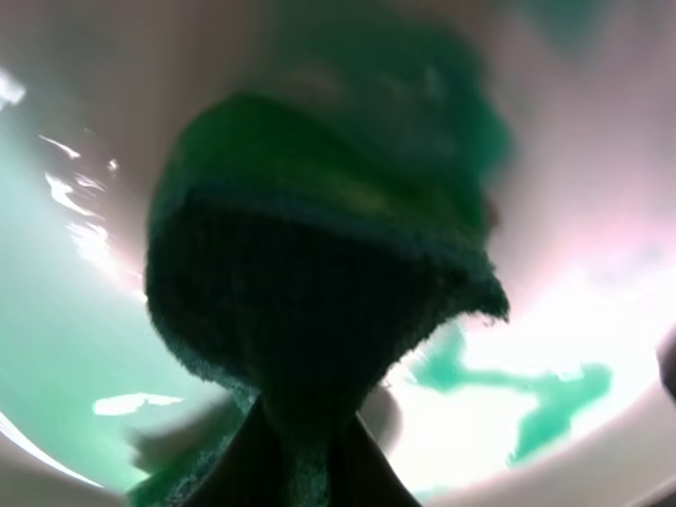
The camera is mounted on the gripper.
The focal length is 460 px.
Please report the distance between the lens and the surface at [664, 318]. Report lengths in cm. 11.6 centimetres
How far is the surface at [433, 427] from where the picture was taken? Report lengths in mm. 126 millimetres
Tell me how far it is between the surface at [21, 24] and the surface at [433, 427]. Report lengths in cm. 12.4 centimetres
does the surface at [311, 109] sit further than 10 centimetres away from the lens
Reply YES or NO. NO
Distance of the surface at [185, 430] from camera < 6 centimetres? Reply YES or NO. NO
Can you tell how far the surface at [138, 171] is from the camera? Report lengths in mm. 74 millimetres
